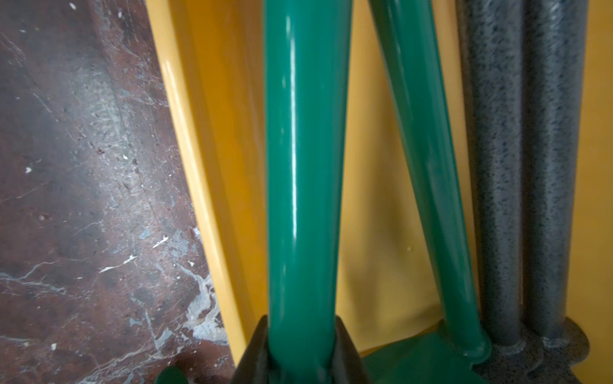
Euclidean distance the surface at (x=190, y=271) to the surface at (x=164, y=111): 106 mm
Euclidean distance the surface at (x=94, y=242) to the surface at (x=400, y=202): 220 mm
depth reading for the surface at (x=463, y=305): 154 mm
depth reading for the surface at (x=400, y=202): 175 mm
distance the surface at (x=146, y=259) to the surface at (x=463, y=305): 220 mm
